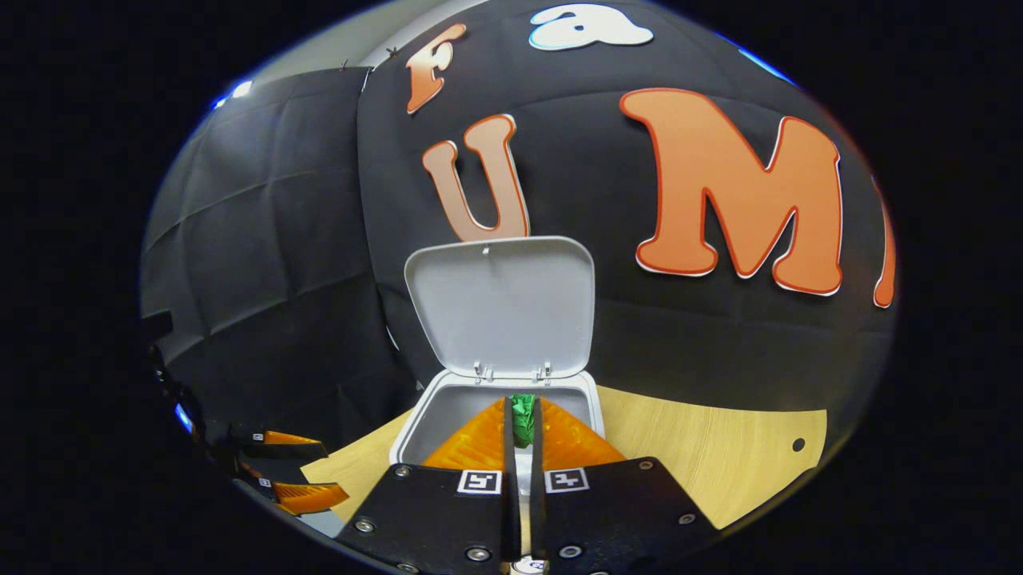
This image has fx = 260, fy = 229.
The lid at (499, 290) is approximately 18 cm in width.
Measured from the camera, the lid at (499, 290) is 23 cm away.
